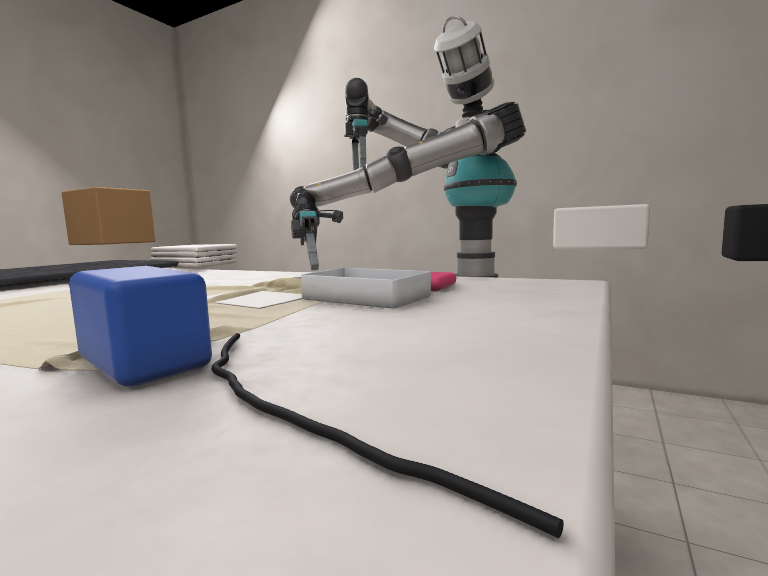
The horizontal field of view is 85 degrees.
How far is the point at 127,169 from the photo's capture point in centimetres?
319.0

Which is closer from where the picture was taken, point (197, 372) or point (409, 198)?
point (197, 372)

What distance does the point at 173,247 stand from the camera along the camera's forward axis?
5.305ft

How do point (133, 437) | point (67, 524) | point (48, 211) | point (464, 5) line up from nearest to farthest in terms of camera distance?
1. point (67, 524)
2. point (133, 437)
3. point (464, 5)
4. point (48, 211)

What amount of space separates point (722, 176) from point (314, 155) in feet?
7.782

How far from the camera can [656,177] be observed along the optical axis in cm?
206.1

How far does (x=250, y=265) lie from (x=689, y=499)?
3.097 m

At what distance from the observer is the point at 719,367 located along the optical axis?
205.1 cm

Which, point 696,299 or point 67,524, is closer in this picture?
point 67,524

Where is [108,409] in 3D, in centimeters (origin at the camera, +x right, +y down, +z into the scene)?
(-22.3, 9.8, 33.7)

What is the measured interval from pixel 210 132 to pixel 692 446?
3741mm

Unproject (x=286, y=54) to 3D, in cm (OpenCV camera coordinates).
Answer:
(-70.0, -167.5, 298.6)

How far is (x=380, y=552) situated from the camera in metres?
0.180

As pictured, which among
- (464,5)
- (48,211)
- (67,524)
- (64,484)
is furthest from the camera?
(48,211)

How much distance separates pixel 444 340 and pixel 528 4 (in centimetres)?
242.6

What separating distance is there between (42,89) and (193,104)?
103.9 centimetres

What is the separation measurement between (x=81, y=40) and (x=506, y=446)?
3.855 meters

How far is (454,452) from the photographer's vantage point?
0.841 feet

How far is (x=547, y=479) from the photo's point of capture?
227 millimetres

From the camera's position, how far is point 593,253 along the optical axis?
88.21 inches

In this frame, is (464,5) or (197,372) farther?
(464,5)

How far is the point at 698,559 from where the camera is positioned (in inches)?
43.41

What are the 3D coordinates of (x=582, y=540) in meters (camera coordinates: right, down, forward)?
(0.087, 0.111, 0.183)
